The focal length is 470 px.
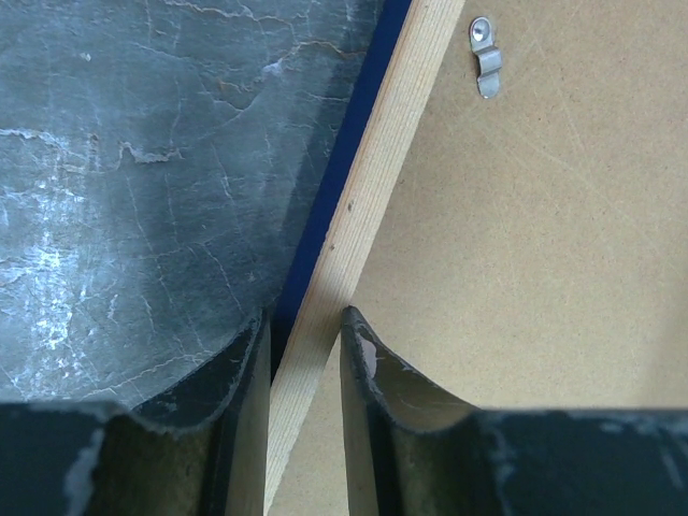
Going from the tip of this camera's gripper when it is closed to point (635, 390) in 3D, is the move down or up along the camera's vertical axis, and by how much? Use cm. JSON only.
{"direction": "down", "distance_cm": 4.4}

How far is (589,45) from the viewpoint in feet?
0.523

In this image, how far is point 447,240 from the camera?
161 mm

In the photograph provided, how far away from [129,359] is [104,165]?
5.9cm

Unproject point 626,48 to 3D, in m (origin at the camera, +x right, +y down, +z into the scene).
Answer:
(0.097, -0.072, 0.166)

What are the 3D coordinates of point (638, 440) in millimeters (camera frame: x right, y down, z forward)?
(21, 13, 34)

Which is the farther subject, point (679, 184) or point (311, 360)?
point (679, 184)

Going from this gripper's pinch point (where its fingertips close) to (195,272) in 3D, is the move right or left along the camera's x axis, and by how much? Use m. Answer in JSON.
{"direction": "left", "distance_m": 0.033}

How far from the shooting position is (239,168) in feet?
0.439

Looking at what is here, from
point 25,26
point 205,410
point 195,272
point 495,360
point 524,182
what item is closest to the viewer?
point 205,410

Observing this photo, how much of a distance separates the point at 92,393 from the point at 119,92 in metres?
0.089

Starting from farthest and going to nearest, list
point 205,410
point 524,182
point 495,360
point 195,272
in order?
point 495,360, point 524,182, point 195,272, point 205,410

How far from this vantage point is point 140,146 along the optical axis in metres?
0.122

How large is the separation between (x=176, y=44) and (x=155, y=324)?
80 millimetres

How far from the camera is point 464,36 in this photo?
0.140 m

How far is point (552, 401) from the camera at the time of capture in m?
0.207

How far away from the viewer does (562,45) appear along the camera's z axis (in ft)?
0.509

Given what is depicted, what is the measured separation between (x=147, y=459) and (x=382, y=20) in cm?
12.8

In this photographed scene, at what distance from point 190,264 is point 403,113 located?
0.247ft

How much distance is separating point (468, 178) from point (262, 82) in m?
0.073

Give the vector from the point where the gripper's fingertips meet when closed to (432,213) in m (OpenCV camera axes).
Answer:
(0.041, -0.034, 0.006)

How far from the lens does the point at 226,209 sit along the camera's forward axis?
13.6 cm

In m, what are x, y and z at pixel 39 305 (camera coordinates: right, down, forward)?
(-0.086, 0.013, 0.124)

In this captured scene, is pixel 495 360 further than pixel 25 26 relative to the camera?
Yes

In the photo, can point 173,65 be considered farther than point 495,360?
No

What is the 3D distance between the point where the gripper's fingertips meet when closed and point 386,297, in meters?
0.029

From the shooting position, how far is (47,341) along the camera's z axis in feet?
0.418
